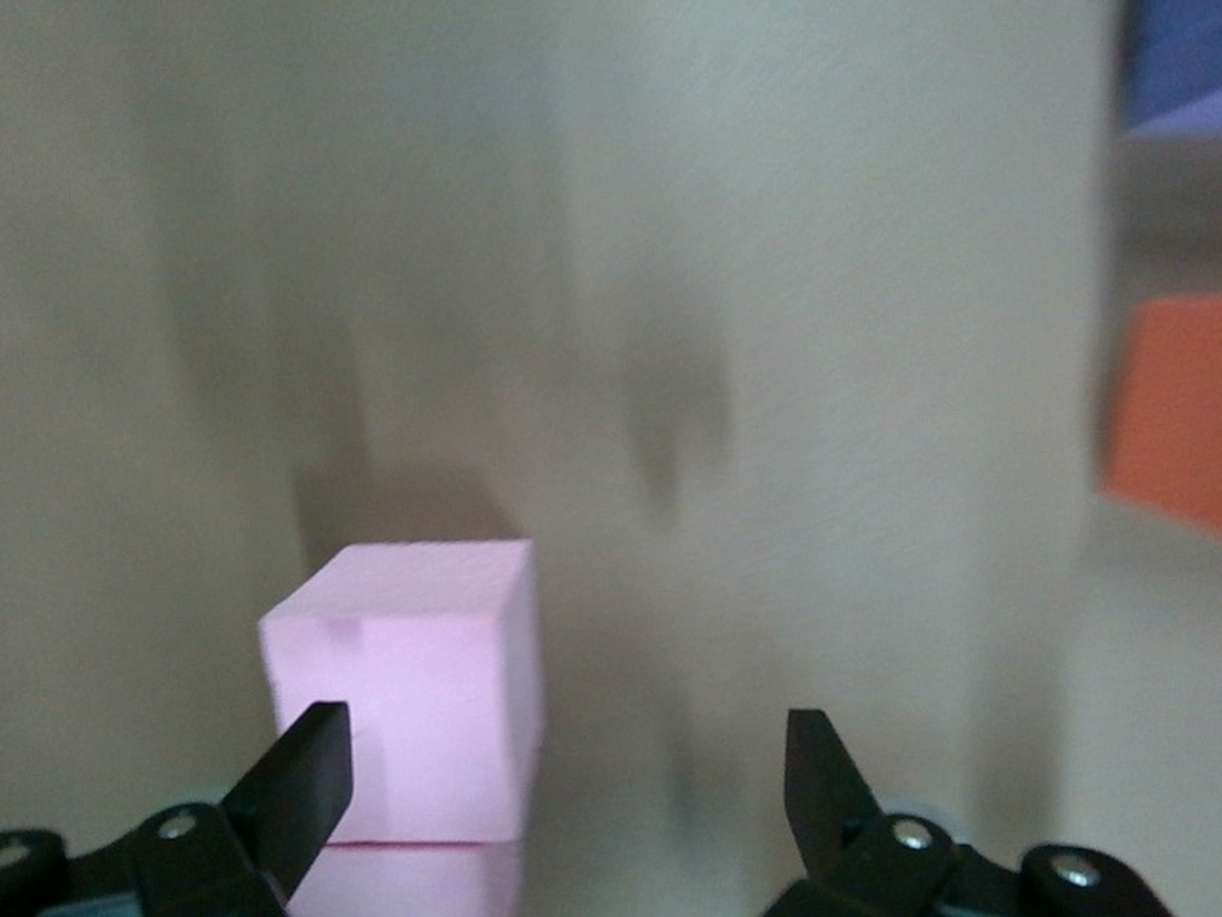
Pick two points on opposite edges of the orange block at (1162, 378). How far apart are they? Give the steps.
Physical span ≈ 6.0 cm
Edges: (1162, 298), (1162, 511)
Apparent span = 511 − 298 = 213 px
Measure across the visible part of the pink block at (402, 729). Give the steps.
Physical span ≈ 8.2 cm
Edges: (398, 546), (406, 842)
Apparent span = √((406 − 398)² + (842 − 546)²) = 296 px
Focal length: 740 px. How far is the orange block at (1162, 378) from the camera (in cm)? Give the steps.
Depth = focal length × physical span ÷ apparent span = 740 × 6.0 ÷ 213 = 20.8 cm
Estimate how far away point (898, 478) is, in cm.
23.0
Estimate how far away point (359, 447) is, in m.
0.230
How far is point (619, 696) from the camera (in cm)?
24.4
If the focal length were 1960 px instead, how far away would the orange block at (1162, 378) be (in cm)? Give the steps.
Depth = focal length × physical span ÷ apparent span = 1960 × 6.0 ÷ 213 = 55.2 cm
